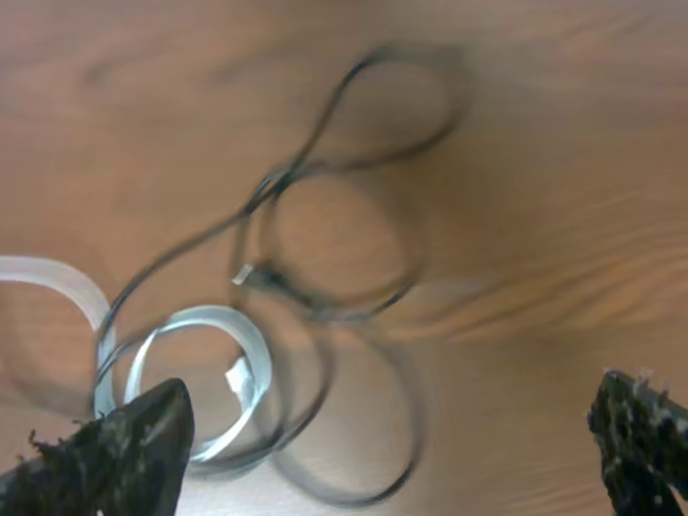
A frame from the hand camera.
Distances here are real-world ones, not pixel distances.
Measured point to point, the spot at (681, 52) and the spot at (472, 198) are 0.31 metres apart.
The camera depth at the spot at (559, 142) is 0.45 metres.
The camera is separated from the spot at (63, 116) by 0.43 metres.
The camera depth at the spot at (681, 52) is 0.48 metres.
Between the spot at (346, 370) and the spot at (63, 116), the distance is 0.33 metres.
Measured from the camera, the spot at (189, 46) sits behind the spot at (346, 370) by 0.06 metres.
